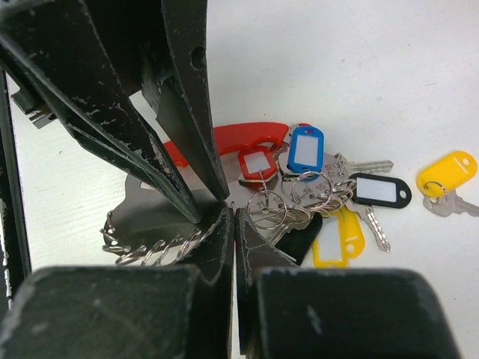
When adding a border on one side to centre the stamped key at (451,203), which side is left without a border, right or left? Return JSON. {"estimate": "left"}
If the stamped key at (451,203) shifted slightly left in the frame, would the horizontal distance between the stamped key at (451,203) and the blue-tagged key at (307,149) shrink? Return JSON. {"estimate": "yes"}
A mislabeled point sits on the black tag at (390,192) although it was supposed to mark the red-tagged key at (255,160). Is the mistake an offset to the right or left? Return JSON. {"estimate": "right"}
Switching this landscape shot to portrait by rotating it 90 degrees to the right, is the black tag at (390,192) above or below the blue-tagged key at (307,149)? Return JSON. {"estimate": "below"}
